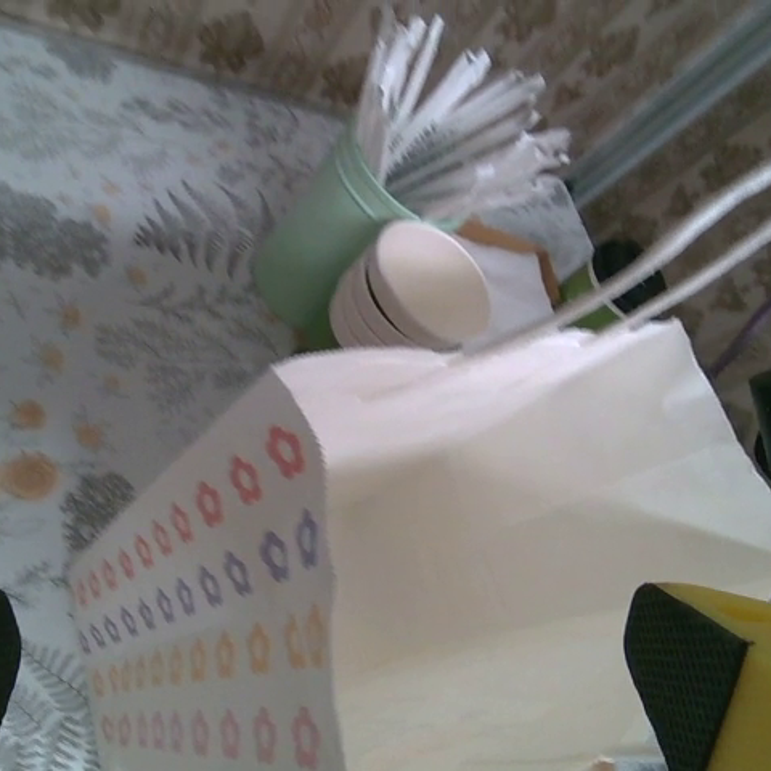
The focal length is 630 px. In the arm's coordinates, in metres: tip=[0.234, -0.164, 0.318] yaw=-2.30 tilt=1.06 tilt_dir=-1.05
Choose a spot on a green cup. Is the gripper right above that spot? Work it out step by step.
Green cup: pixel (333, 224)
Going straight down, the gripper lands at: (33, 711)
Gap right in the picture ≈ 0.122 m
Gap up in the picture ≈ 0.300 m
Picture right, in the arm's axes = (cos(yaw), sin(yaw)) = (cos(-2.30), sin(-2.30)) = (-0.666, -0.746)
Picture up, in the arm's axes = (-sin(yaw), cos(yaw)) = (0.746, -0.666)
Move = gap right * picture right + gap up * picture up = 0.122 * (-0.666, -0.746) + 0.300 * (0.746, -0.666) = (0.143, -0.291) m
Goal = tip + move = (0.234, -0.164) + (0.143, -0.291) = (0.377, -0.455) m
Distance to move = sqrt(0.143^2 + (-0.291)^2) = 0.324 m
Lined up (within 0.02 m)? 0.324 >= 0.02, so no
